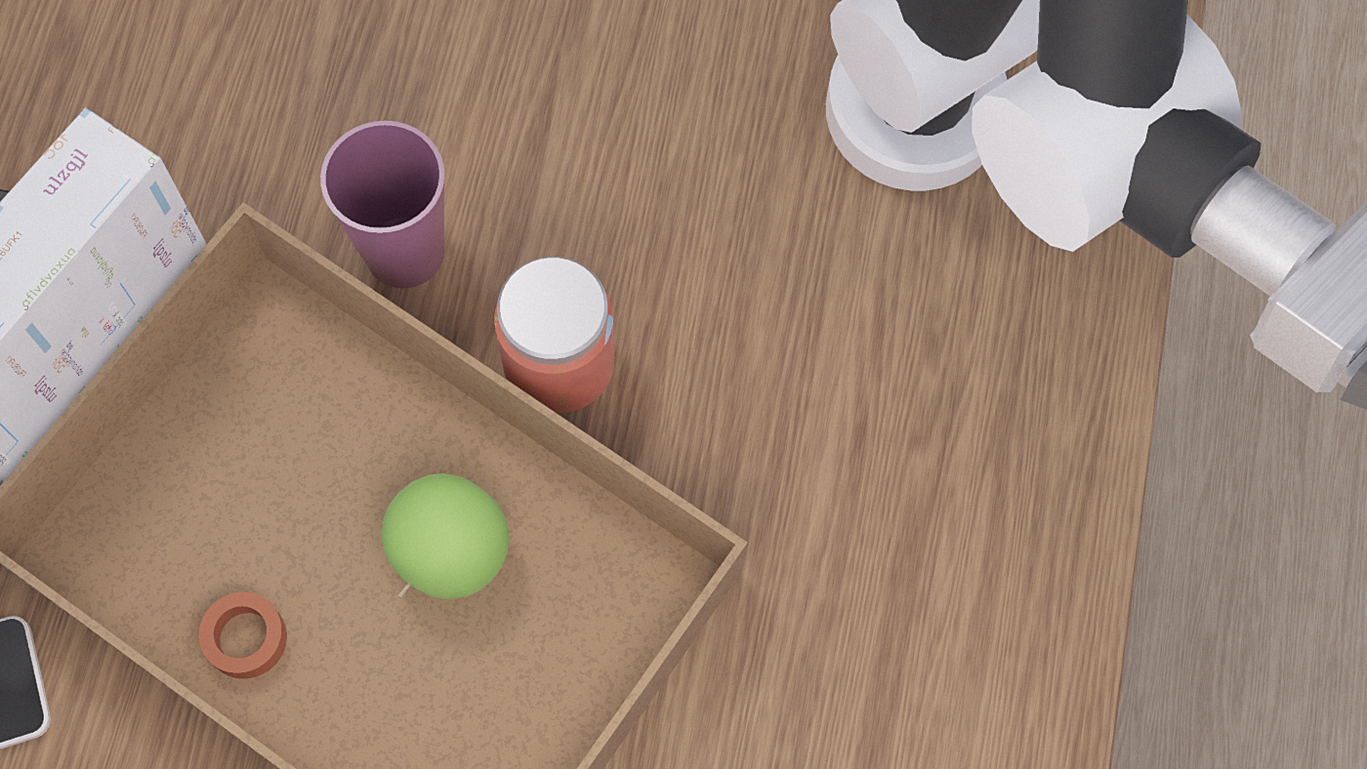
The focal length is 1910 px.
lens-to-cup located at x=389, y=194 distance	1.236 m
depth to the spot at pixel x=710, y=539	1.148 m
distance camera to the spot at pixel x=95, y=710	1.157 m
the jar located at x=556, y=333 camera range	1.136 m
the spot at pixel x=5, y=183 depth	1.271 m
sensor-to-spot at pixel x=467, y=768 distance	1.147 m
